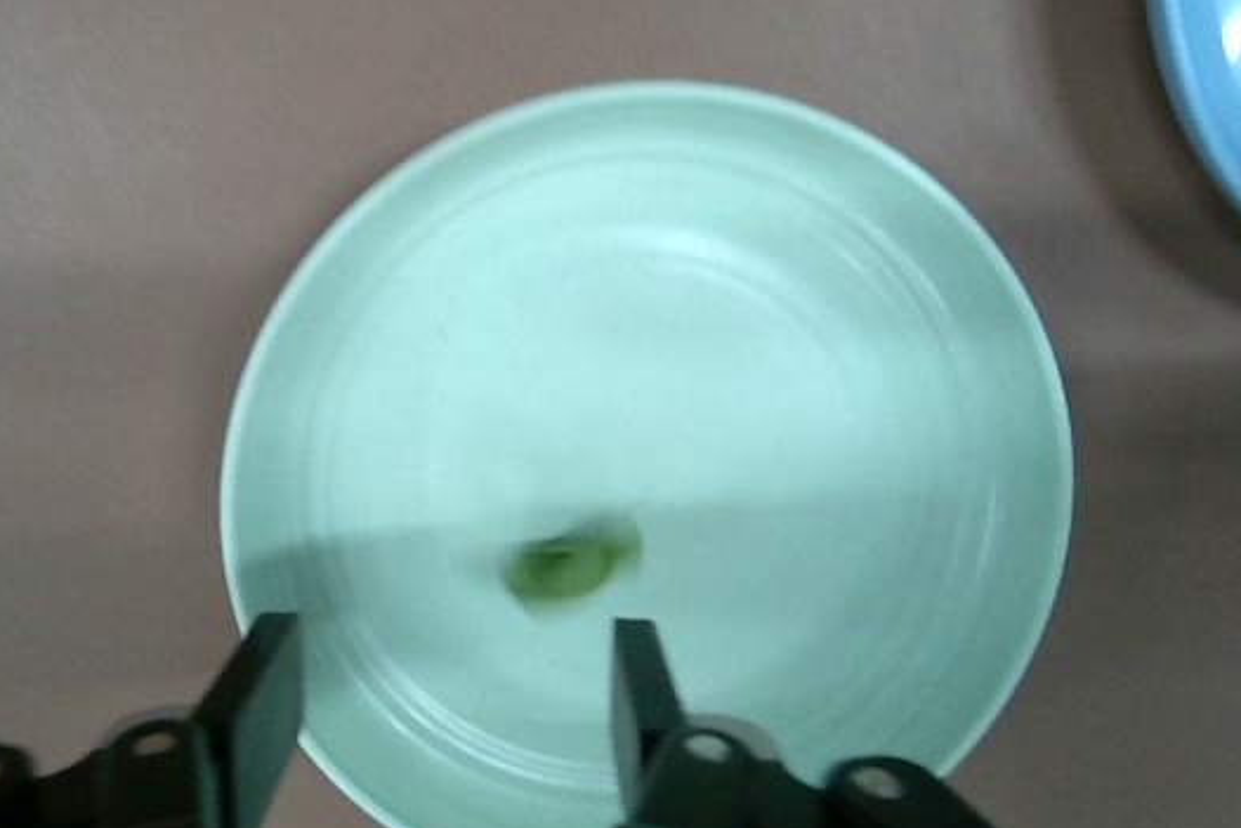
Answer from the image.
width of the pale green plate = 19 centimetres
